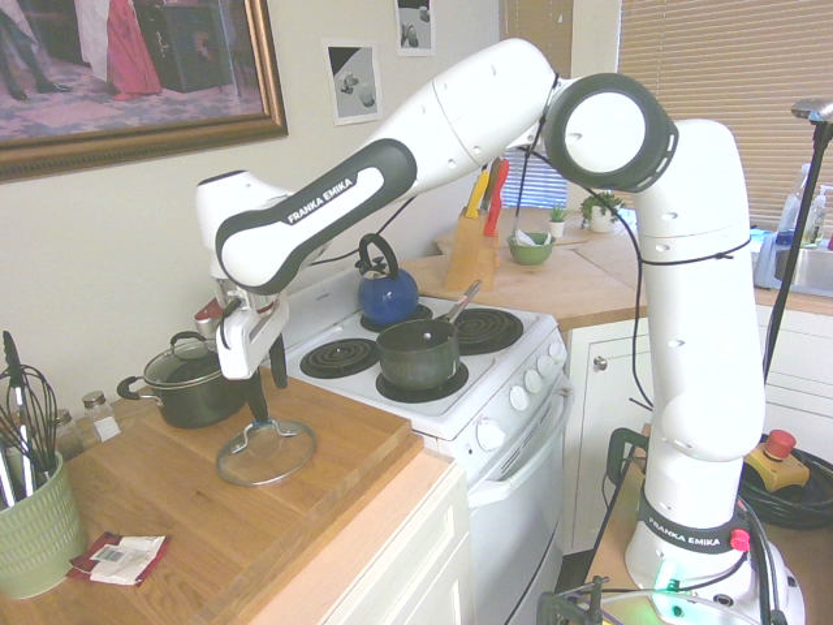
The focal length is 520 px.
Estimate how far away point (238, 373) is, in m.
0.690
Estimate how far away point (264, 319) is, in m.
0.769
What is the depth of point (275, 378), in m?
0.854
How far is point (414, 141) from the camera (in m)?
0.551
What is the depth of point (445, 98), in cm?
54.6
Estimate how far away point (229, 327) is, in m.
0.675
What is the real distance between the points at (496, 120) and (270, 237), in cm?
27.2
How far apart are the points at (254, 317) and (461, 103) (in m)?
0.395
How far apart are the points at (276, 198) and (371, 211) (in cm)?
17.1
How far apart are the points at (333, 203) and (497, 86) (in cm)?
20.6
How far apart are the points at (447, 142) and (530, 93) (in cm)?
9.6
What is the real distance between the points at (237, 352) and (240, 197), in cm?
19.9
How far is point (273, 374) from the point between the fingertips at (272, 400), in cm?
4.7
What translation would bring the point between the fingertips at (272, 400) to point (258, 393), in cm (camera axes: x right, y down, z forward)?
-0.2, -2.1, -6.9
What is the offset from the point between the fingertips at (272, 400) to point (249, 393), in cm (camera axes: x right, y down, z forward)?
-1.5, -2.1, -6.9
